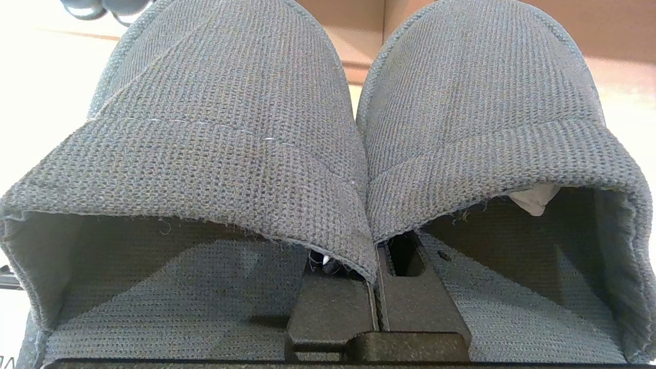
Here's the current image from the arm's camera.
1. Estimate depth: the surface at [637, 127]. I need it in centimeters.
It's roughly 71.9 centimeters from the lens.
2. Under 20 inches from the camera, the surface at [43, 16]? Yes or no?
No
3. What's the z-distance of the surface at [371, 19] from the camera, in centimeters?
I'd say 63.3 centimeters.
